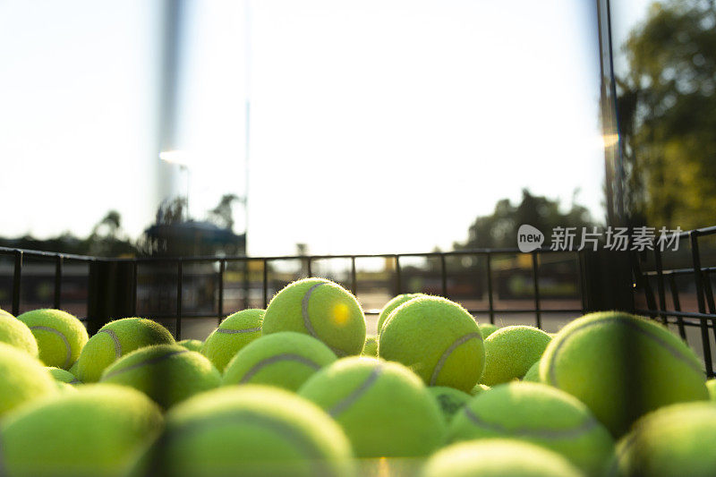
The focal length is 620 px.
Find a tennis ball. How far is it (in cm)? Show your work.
Pixel: (622, 367)
Endpoints: (543, 354), (704, 381)
Size in the image = √((704 − 543)² + (381 − 354)²) = 163 px
True size ≈ 6.6 cm
Depth = focal length × true size ÷ size in the image = 620 × 6.6 ÷ 163 = 25.1 cm
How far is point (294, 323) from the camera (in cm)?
31.8
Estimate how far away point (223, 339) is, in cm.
35.4
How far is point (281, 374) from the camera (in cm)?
25.7
